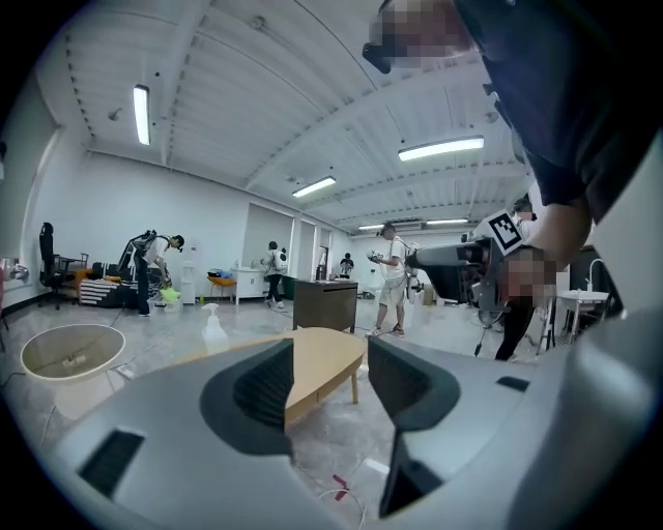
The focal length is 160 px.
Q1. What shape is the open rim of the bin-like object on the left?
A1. The rim is round.

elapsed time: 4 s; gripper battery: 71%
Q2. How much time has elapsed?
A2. The elapsed time is 4 s.

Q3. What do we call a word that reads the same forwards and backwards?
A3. A word that reads the same both ways is called a palindrome.

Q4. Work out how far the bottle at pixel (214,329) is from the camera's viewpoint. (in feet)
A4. 1.3 ft

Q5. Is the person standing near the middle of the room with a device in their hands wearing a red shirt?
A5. No, that person's shirt is white.

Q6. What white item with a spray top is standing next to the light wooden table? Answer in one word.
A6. Bottle

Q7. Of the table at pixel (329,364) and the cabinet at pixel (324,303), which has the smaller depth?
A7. the table

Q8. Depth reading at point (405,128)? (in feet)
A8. 5.3 ft

